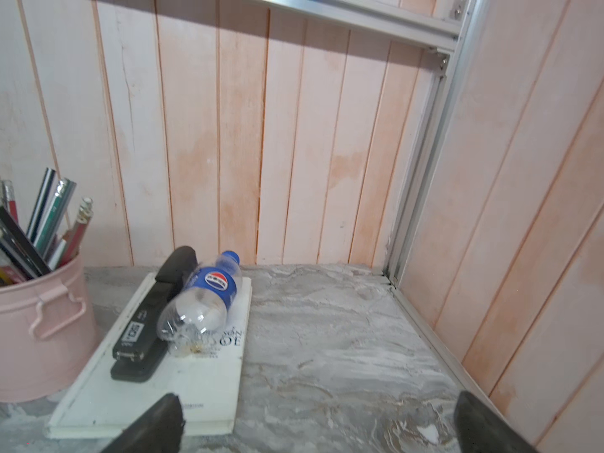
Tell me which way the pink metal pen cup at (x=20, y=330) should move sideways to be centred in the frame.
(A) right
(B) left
(A) right
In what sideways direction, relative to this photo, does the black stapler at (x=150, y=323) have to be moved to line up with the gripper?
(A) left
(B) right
(B) right
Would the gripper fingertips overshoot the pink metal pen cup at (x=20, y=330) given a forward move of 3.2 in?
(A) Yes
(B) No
(B) No
